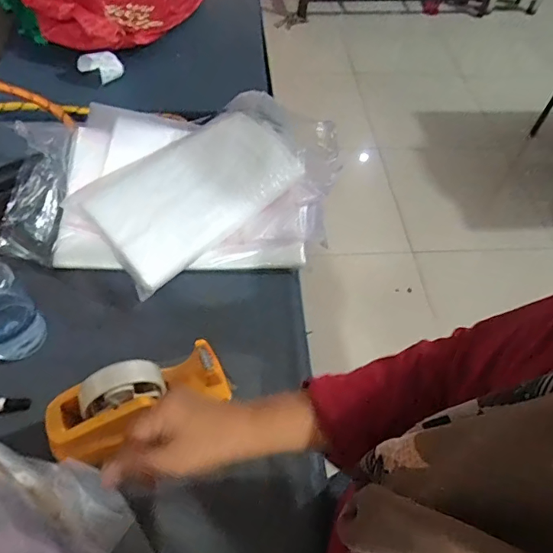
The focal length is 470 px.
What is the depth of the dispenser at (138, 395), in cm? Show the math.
Opposite edges: (48, 444), (218, 357)
True span ≈ 21.2 cm
Span in the image = √((218 - 48)² + (444 - 357)²) = 191 px
Distance from the camera = focal length × true span / span in the image = 470 × 21.2 / 191 = 52.2 cm
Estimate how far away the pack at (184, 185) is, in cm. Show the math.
Opposite edges: (64, 209), (335, 128)
True span ≈ 43.6 cm
Span in the image = √((335 - 64)² + (209 - 128)²) = 283 px
Distance from the camera = focal length × true span / span in the image = 470 × 43.6 / 283 = 72.4 cm
